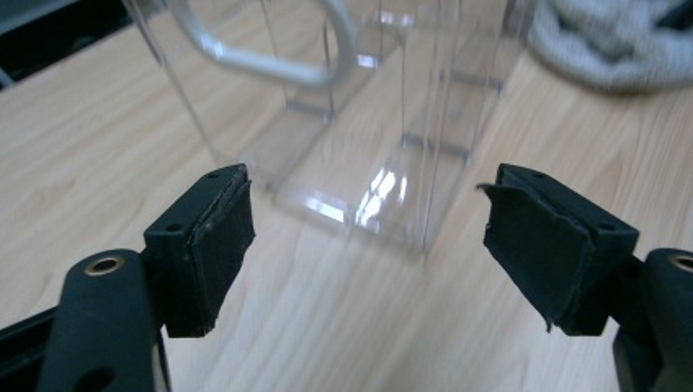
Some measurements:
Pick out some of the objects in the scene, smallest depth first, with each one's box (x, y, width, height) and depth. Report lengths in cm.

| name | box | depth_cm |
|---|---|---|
| black object | [0, 165, 255, 227] | 6.0 |
| black object | [479, 165, 214, 227] | 8.3 |
| clear acrylic container | [124, 0, 383, 252] | 24.0 |
| black object | [0, 0, 132, 82] | 161.1 |

